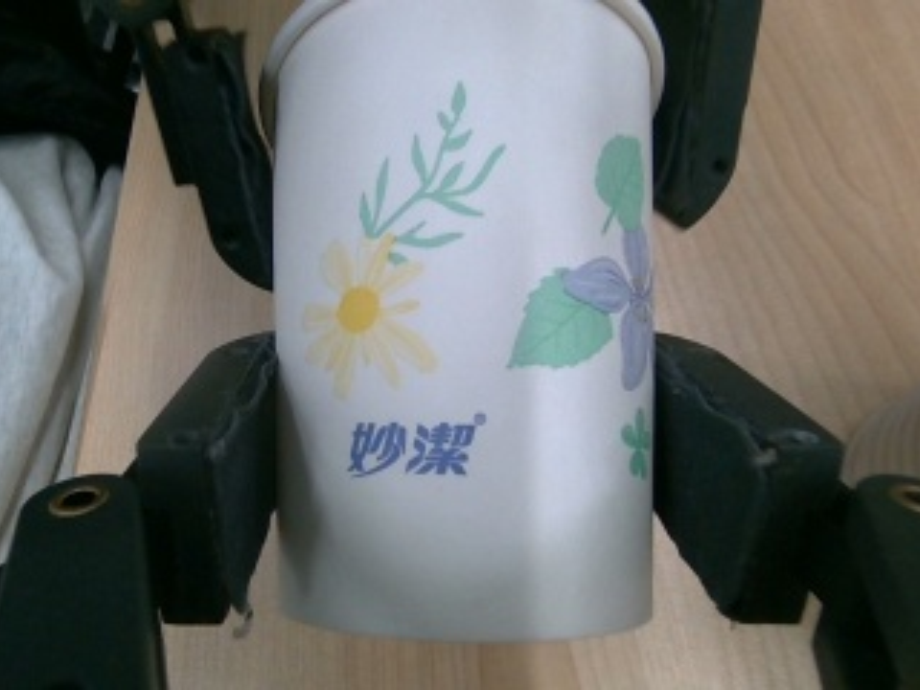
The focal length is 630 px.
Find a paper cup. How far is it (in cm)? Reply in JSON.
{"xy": [455, 107], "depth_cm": 6.9}
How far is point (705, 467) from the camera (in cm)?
7.3
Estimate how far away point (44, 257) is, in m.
0.211
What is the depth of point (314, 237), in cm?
7.6
